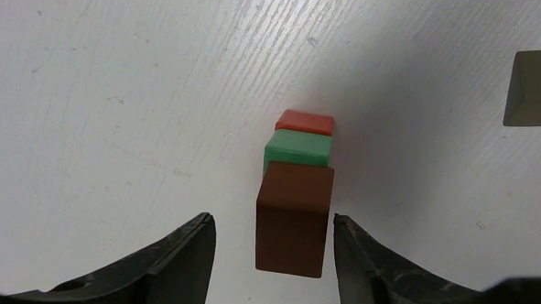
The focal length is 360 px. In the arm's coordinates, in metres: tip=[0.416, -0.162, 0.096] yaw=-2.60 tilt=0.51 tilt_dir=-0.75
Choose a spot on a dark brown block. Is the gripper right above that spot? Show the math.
Dark brown block: pixel (294, 199)
Going straight down, the gripper lands at: (273, 221)
Error right in the image ≈ 0.008 m
Error up in the image ≈ 0.010 m
Image right, in the arm's axes = (cos(yaw), sin(yaw)) = (cos(-2.60), sin(-2.60)) = (-0.857, -0.516)
Image up, in the arm's axes = (-sin(yaw), cos(yaw)) = (0.516, -0.857)
Move = error right * image right + error up * image up = 0.008 * (-0.857, -0.516) + 0.010 * (0.516, -0.857) = (-0.002, -0.013) m
Target = tip + move = (0.416, -0.162) + (-0.002, -0.013) = (0.414, -0.175) m
Distance to move = sqrt((-0.002)^2 + (-0.013)^2) = 0.013 m
Lined up (within 0.02 m)? 0.013 < 0.02, so yes
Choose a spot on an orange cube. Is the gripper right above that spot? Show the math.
Orange cube: pixel (297, 121)
Going straight down, the gripper lands at: (273, 221)
Error right in the image ≈ 0.001 m
Error up in the image ≈ 0.029 m
Image right, in the arm's axes = (cos(yaw), sin(yaw)) = (cos(-2.60), sin(-2.60)) = (-0.857, -0.516)
Image up, in the arm's axes = (-sin(yaw), cos(yaw)) = (0.516, -0.857)
Move = error right * image right + error up * image up = 0.001 * (-0.857, -0.516) + 0.029 * (0.516, -0.857) = (0.014, -0.025) m
Target = tip + move = (0.416, -0.162) + (0.014, -0.025) = (0.430, -0.187) m
Distance to move = sqrt(0.014^2 + (-0.025)^2) = 0.029 m
Lined up (within 0.02 m)? 0.029 >= 0.02, so no
